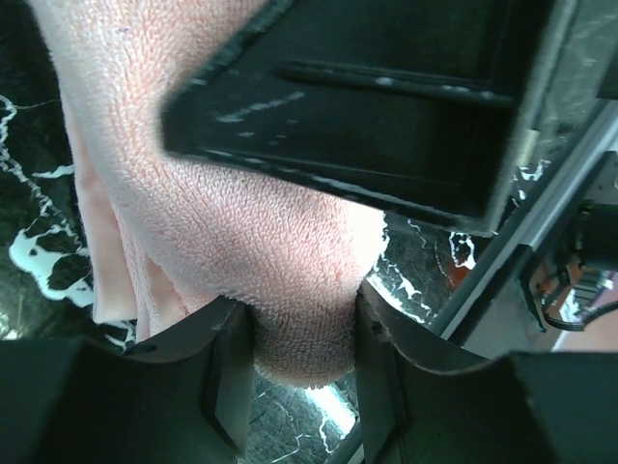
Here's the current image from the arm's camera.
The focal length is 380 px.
> Need to know: does aligning with the towel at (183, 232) require a leftward move of the jaws? Write 1 for yes and 0 for no.
1
